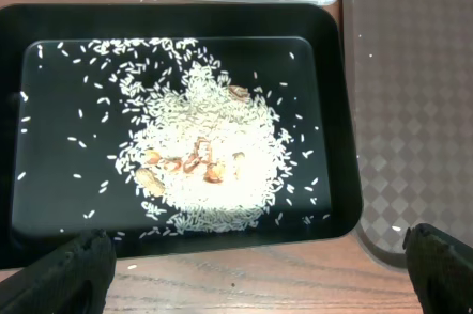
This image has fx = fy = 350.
does the gripper need to shift right to line up with the shallow black rectangular tray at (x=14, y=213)
Answer yes or no.
no
Give me the range from the camera to the shallow black rectangular tray. (Unit: centimetres) Tell me briefly.
25.9 centimetres or so.
